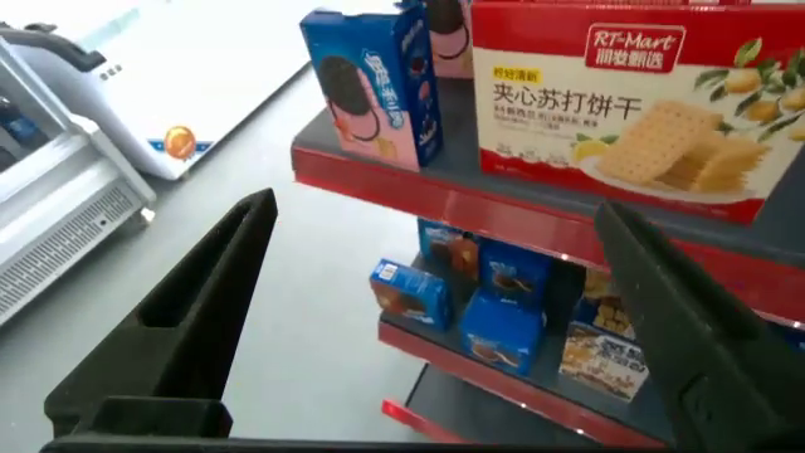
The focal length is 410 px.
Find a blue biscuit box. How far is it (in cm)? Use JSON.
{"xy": [367, 45], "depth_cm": 31.1}
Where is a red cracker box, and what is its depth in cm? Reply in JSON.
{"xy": [642, 98], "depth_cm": 25.5}
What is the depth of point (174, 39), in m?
1.83
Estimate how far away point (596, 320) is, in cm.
55.0
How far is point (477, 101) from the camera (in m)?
0.32
